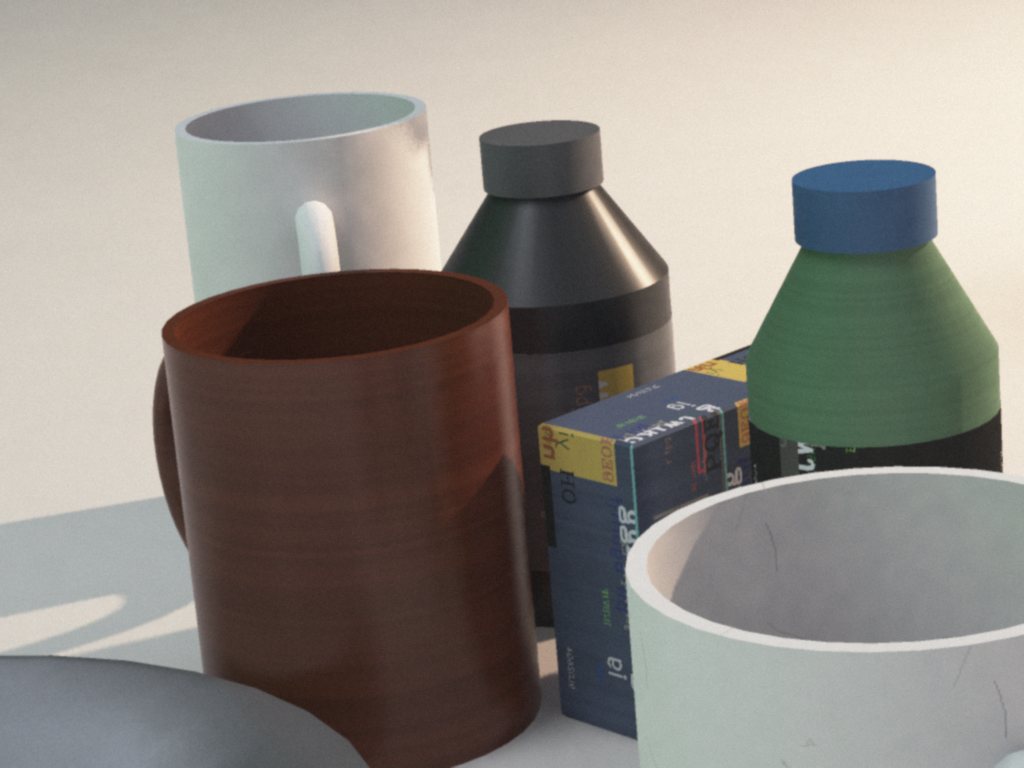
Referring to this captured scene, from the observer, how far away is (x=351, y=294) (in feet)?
2.10

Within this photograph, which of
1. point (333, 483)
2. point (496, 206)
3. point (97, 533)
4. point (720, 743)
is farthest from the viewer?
point (97, 533)

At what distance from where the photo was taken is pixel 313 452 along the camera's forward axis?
573mm

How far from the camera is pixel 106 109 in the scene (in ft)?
4.65

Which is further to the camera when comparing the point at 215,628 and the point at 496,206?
the point at 496,206

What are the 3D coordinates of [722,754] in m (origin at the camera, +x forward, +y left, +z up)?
(0.371, -0.029, -0.051)

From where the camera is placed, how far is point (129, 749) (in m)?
0.59

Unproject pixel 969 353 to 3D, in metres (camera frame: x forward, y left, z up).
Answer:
(0.557, -0.094, 0.006)

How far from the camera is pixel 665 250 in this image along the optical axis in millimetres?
1032

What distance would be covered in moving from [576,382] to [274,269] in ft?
0.35

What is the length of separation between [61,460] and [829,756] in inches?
20.16

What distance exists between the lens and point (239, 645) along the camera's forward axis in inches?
23.49

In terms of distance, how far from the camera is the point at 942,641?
35.7cm

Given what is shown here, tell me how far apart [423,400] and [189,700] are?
86mm

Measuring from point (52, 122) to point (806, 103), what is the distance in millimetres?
394

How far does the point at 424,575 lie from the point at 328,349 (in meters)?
0.08

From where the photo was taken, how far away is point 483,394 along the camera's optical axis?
23.14 inches

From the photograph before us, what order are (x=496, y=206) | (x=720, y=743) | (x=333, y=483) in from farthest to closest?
(x=496, y=206) > (x=333, y=483) > (x=720, y=743)

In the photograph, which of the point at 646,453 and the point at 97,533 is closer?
the point at 646,453

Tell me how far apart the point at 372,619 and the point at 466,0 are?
3.717 ft

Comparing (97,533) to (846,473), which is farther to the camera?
(97,533)

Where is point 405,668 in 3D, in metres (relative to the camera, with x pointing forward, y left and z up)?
(0.589, 0.023, -0.062)

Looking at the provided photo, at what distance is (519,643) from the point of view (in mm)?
610
